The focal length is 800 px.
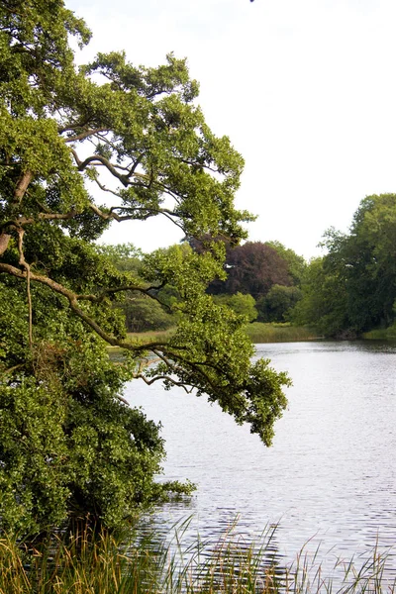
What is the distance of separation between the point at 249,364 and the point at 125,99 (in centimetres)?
518

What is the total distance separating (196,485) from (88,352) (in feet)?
18.4

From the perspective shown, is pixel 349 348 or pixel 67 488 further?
pixel 349 348

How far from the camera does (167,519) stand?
14.2 m

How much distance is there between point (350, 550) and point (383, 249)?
65839 mm

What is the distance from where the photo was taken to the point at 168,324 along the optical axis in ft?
246

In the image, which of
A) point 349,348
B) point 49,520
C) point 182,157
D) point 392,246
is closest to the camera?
point 49,520

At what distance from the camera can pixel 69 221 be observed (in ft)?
49.7

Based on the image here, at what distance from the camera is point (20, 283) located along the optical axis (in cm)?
1385

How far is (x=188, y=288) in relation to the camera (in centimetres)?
1297

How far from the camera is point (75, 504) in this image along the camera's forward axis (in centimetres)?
1272

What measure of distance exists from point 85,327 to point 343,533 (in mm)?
5617

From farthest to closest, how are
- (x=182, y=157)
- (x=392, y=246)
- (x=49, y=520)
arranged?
(x=392, y=246), (x=182, y=157), (x=49, y=520)

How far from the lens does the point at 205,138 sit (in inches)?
556

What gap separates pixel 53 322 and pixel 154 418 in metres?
15.1

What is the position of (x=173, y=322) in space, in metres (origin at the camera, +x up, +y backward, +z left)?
(-2.34, -74.56, 2.25)

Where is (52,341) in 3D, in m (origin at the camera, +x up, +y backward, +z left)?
(-0.70, -12.69, 2.29)

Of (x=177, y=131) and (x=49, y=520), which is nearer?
(x=49, y=520)

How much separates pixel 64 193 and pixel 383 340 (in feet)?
222

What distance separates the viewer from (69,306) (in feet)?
46.9

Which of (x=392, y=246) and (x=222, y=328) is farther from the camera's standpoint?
(x=392, y=246)

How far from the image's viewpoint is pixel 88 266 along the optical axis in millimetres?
14641

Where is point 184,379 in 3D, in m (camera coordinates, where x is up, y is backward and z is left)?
(-1.41, -13.67, 0.23)
